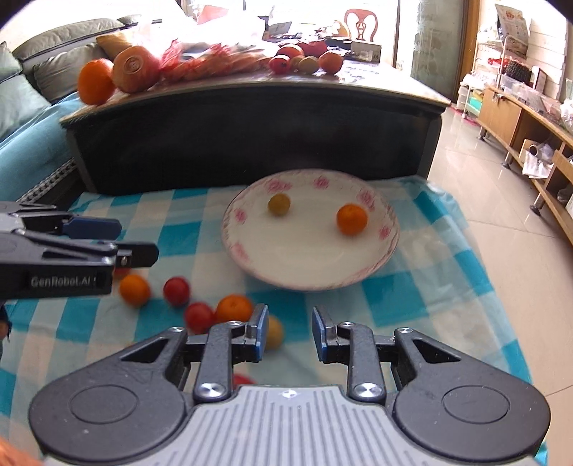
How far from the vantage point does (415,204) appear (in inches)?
12.73

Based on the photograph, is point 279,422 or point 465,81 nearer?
point 279,422

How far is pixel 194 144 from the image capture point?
13.33 inches

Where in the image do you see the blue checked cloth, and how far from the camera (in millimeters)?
(430, 287), 237 millimeters

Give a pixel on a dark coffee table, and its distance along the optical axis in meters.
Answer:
(251, 118), 0.311 meters

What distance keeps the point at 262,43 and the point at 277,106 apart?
0.635ft

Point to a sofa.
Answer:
(25, 82)

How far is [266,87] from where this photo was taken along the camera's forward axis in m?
0.279

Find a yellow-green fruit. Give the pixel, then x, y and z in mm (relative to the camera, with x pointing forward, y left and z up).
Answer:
(278,204), at (304, 11, 50)

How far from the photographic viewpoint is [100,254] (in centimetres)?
12.2

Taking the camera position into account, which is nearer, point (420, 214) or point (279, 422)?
point (279, 422)

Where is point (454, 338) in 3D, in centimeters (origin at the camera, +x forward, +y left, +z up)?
(19.5, -14.8, -8.0)

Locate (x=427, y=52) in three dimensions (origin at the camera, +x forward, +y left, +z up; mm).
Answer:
(1786, -1334, 1891)

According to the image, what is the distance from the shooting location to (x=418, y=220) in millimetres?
303

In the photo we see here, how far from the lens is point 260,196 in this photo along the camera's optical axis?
318mm

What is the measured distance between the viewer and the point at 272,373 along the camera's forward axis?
0.197 m

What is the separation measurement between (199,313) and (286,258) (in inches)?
4.05

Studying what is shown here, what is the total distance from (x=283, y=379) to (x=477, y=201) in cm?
102.8

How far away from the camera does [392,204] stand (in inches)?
12.88

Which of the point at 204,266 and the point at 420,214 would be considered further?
the point at 420,214

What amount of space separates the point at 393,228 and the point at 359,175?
0.452 feet
